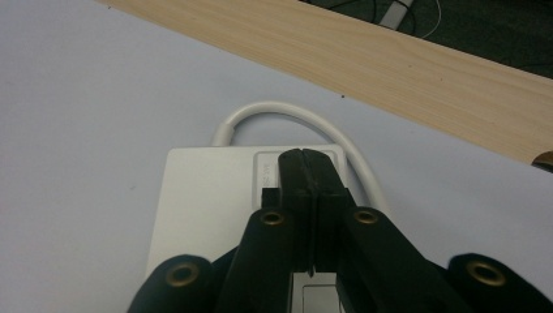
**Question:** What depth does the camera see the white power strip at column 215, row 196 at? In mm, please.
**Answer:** 124 millimeters.

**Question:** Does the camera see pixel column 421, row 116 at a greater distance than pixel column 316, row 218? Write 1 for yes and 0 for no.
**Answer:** 1

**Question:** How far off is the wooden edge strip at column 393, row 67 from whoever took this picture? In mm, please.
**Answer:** 217 millimeters.

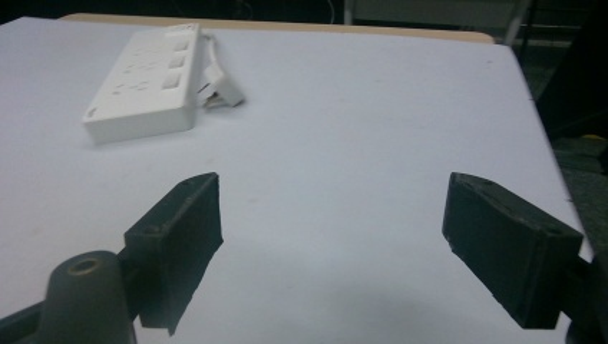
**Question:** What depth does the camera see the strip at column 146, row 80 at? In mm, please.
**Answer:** 302 millimeters.

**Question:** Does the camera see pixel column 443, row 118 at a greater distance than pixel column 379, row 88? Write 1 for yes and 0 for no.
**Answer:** 0

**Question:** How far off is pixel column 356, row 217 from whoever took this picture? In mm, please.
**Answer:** 199 millimeters.

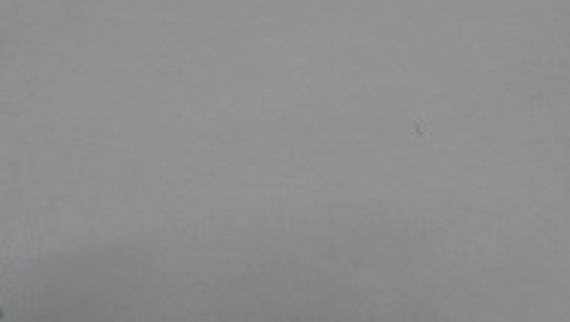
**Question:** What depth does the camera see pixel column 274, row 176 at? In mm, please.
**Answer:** 167 millimeters.

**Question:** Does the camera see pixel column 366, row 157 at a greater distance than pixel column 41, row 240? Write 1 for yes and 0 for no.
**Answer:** 1

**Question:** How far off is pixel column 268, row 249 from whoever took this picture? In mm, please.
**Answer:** 154 millimeters.

